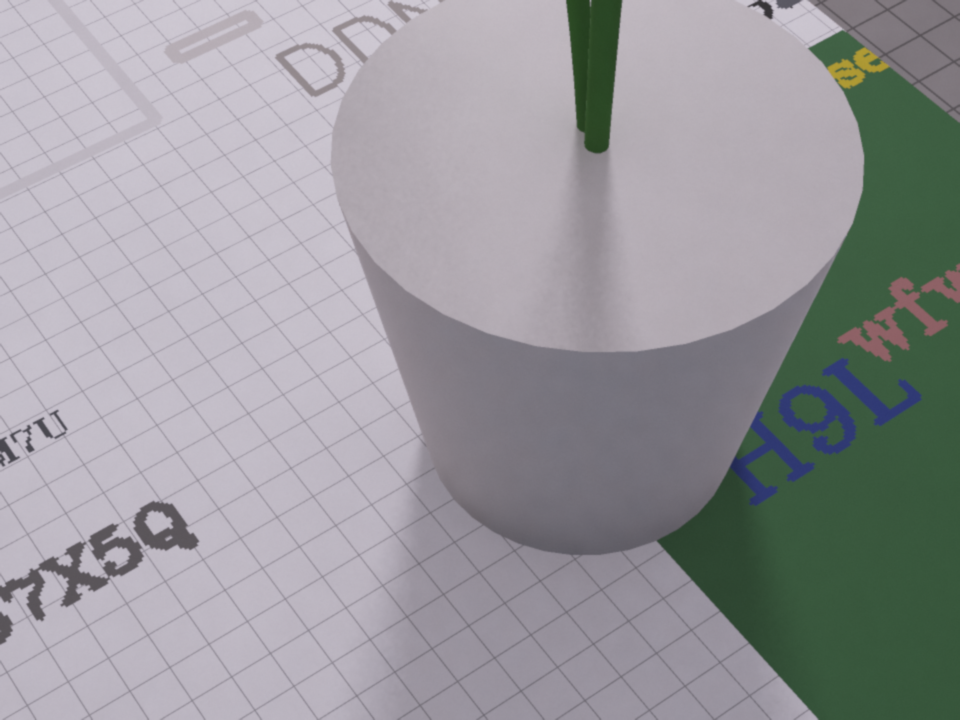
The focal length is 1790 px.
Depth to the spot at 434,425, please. 32.2 cm.
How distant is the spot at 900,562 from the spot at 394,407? 10.4 cm.
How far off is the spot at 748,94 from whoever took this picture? 30.5 cm.
